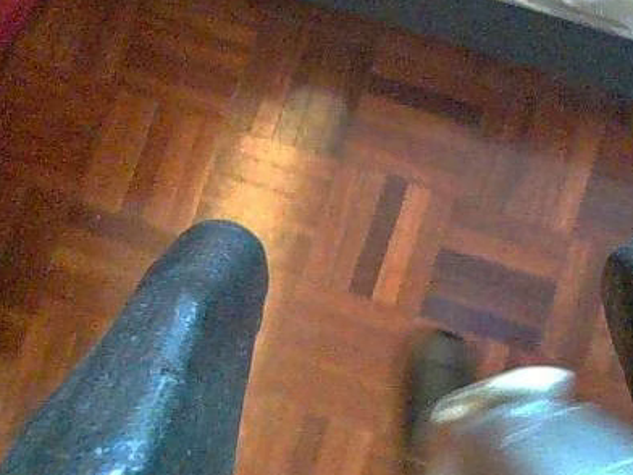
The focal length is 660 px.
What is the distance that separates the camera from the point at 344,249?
26.91 inches

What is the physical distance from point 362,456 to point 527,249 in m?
0.273

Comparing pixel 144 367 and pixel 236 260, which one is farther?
pixel 236 260

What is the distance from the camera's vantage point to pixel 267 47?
2.282 ft

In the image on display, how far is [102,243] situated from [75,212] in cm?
4.5

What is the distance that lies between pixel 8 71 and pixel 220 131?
0.243 metres

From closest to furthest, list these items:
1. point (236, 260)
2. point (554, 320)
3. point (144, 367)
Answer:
point (144, 367) < point (236, 260) < point (554, 320)

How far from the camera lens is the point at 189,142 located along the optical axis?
0.710 meters

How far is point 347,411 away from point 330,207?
0.212 meters

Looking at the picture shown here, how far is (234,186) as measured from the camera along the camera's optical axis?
2.303ft

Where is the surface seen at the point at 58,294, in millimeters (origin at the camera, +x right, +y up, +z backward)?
(-273, -61, -729)

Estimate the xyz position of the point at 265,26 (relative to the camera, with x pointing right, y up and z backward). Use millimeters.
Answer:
(-53, 223, -695)

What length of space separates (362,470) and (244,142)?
0.363 metres

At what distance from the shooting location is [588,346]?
646mm

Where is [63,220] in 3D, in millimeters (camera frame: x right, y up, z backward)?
(-269, 18, -730)

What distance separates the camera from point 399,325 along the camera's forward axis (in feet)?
2.207

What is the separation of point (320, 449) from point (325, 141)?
32.1 centimetres

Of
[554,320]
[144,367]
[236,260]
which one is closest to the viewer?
[144,367]

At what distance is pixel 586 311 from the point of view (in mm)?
647

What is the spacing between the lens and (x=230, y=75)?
703 millimetres

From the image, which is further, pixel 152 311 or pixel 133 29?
pixel 133 29

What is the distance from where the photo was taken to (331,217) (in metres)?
0.686

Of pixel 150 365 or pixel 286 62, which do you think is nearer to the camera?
pixel 150 365
